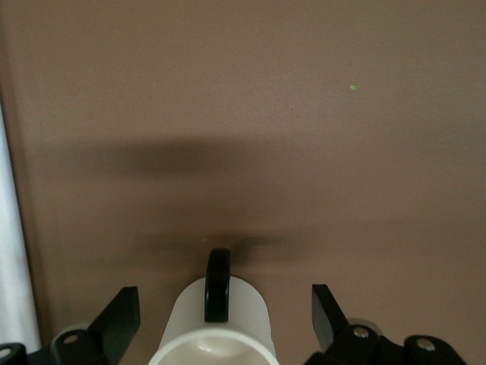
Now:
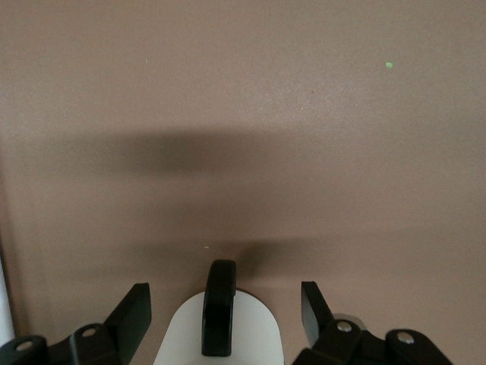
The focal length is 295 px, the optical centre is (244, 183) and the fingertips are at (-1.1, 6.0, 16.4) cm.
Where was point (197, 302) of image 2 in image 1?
[197, 286]
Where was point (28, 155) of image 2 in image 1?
[51, 163]
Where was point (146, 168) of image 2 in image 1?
[151, 173]
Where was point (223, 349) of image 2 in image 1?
[222, 316]
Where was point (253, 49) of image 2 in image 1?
[242, 74]
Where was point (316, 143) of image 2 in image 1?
[295, 151]
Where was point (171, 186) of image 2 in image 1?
[173, 188]
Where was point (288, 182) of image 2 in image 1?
[273, 183]
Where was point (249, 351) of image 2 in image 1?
[242, 323]
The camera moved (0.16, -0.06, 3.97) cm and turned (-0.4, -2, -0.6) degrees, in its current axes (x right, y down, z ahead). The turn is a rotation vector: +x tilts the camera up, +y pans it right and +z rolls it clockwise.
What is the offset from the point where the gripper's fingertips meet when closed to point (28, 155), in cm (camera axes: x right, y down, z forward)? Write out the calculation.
Match in image 1: (51, 163)
Lens distortion: small
With the camera's turn undone = (51, 163) rotated by (0.4, 2, 0.6) degrees = (66, 159)
Shift in x = 66 − 28 = 38 px
Pixels from centre = 66 − 244 = -178 px
Depth = (focal length × move right − pixels from centre × move ahead) / shift = (295 × 0.16 − (-178) × 3.97) / 38 = (47.2 − (-706.66)) / 38 = 753.86 / 38 = 19.8 cm
Right of the camera ≈ -14.7 cm
Down from the camera ≈ -1.9 cm
From the fingertips = (right, down, depth) − fingertips = (-14.7, -1.9, 19.8) − (-1.1, 6.0, 16.4) = (-13.6, -7.9, 3.4) cm
Would closing now pinch that exact spot? no
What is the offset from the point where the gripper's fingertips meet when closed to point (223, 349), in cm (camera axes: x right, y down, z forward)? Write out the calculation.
Match in image 1: (222, 316)
Lens distortion: small
With the camera's turn undone = (222, 316) rotated by (0.4, 2, 0.6) degrees = (231, 313)
Shift in y = 313 − 349 = -36 px
Pixels from centre = 313 − 183 = 130 px
Depth = (focal length × move down − pixels from centre × move ahead) / shift = (295 × (-0.06) − 130 × 3.97) / (-36) = (-17.7 − 516.1) / (-36) = -533.8 / (-36) = 14.8 cm
Right of the camera = (x − centre x) × depth / focal length = (223 − 244) × 14.8 / 295 = -1.1 cm
Down from the camera = (y − centre y) × depth / focal length = (349 − 183) × 14.8 / 295 = 8.3 cm
From the fingertips = (right, down, depth) − fingertips = (-1.1, 8.3, 14.8) − (-1.1, 6.0, 16.4) = (0.0, 2.3, -1.6) cm
Would closing now pinch that exact spot? no
